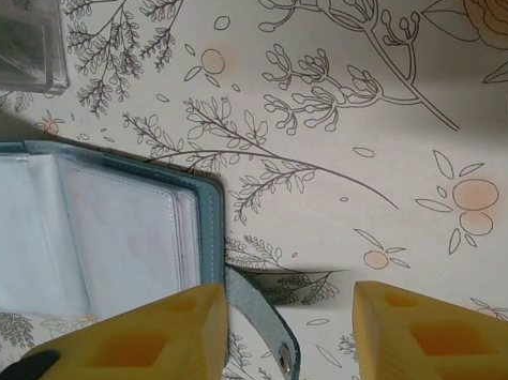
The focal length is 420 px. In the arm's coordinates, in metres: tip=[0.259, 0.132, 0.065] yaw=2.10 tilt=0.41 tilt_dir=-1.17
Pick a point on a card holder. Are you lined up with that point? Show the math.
Card holder: pixel (78, 217)
Going straight down, the gripper lands at: (353, 189)
Gap right in the picture ≈ -0.125 m
Gap up in the picture ≈ -0.035 m
Picture right, in the arm's axes = (cos(yaw), sin(yaw)) = (cos(2.10), sin(2.10)) = (-0.505, 0.863)
Picture up, in the arm's axes = (-sin(yaw), cos(yaw)) = (-0.863, -0.505)
Move = gap right · picture right + gap up · picture up = -0.125 · (-0.505, 0.863) + (-0.035) · (-0.863, -0.505) = (0.093, -0.090) m
New position = tip + move = (0.259, 0.132) + (0.093, -0.090) = (0.352, 0.042) m
Length of the move = √(0.093² + (-0.090)²) = 0.129 m
Lined up (within 0.02 m)? 0.129 ≥ 0.02, so no
